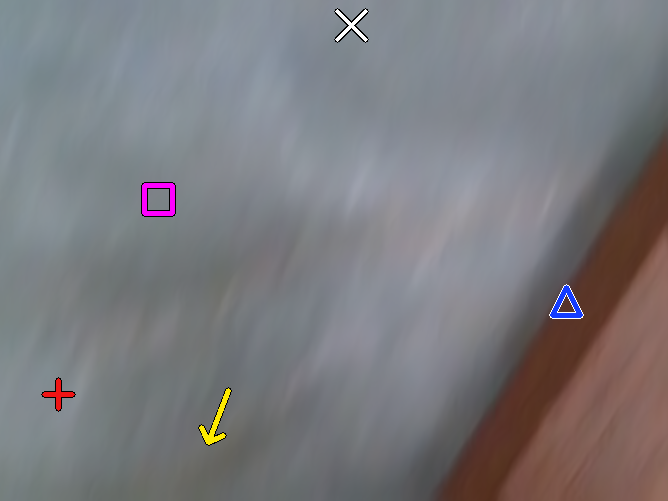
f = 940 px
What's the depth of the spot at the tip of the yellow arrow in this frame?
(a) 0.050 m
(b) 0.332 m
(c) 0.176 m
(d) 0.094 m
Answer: d
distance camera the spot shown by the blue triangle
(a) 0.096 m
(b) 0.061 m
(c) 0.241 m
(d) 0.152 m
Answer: a
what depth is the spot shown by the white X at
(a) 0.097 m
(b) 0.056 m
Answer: a
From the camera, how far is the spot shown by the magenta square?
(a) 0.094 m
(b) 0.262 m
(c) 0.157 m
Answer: a
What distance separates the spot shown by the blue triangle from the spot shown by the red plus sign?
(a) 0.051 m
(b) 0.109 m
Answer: a
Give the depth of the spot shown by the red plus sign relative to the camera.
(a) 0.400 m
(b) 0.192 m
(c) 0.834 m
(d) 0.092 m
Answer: d
